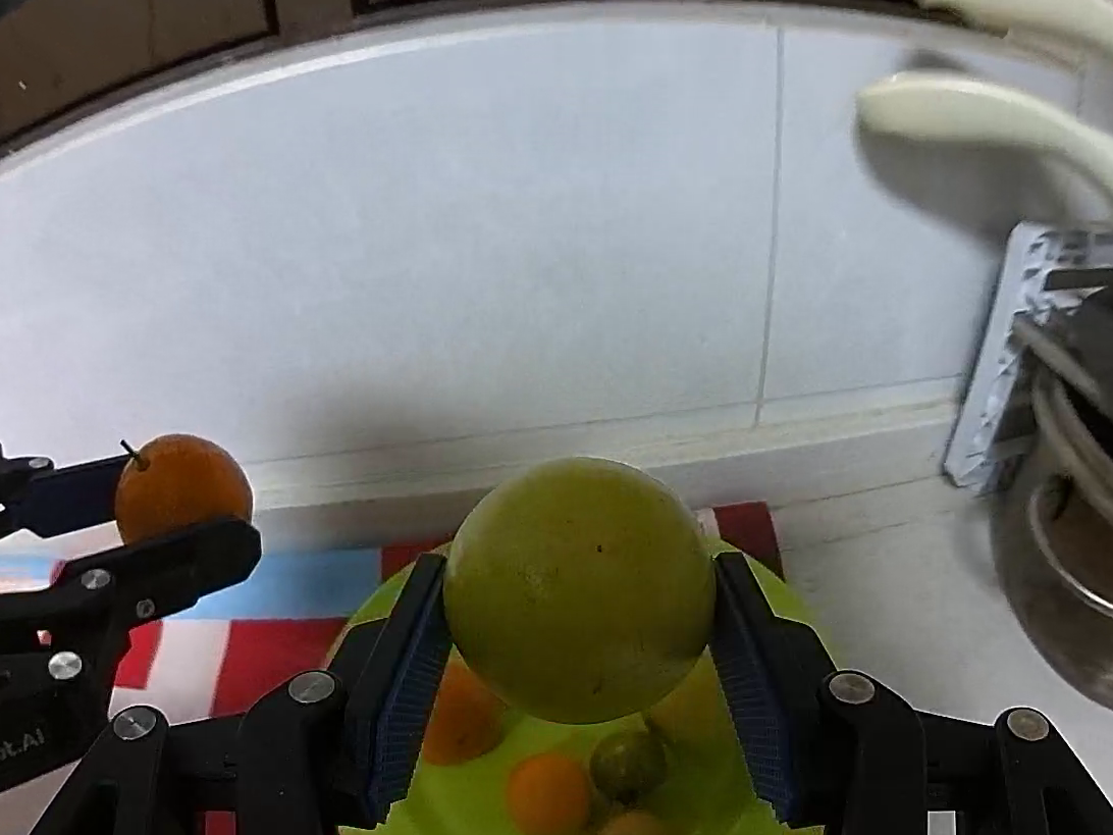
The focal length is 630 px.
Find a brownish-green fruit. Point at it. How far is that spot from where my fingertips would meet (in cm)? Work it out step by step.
Where the fingertips would meet: at (585, 570), depth ≈ 12.9 cm
Brownish-green fruit: at (579, 577), depth ≈ 9.1 cm
Ahead = object depth - fingertip depth = 9.1 - 12.9 = -3.8 cm
Right of the fingertips ≈ -0.1 cm
Down from the fingertips ≈ -1.0 cm
Distance = √(ahead² + right² + down²) = √((-3.8)² + (-0.1)² + (-1.0)²) = 3.9 cm
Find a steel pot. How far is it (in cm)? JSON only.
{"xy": [1111, 526], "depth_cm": 17.9}
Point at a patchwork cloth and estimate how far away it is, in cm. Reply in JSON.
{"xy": [211, 660], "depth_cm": 26.4}
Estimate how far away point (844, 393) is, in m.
0.32
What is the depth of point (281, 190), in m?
0.23
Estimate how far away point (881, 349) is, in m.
0.30
